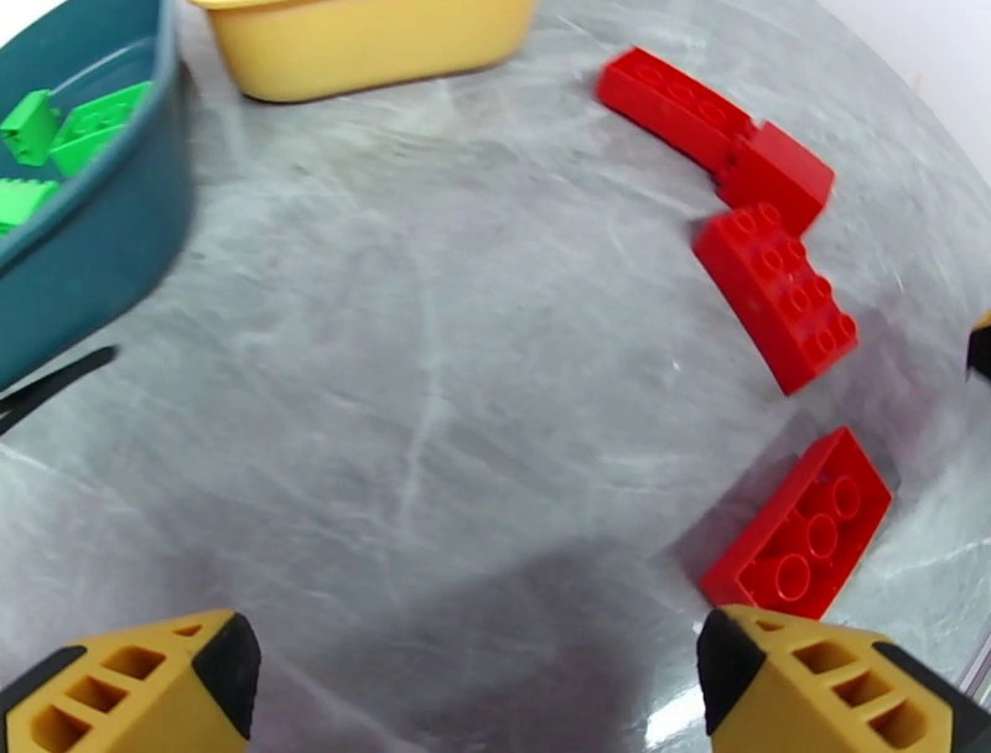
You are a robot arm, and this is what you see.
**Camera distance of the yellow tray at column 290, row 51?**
154 millimeters

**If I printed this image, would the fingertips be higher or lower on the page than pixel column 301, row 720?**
higher

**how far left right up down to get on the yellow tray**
left 74 millimeters, up 126 millimeters

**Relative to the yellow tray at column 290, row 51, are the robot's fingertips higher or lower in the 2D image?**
lower

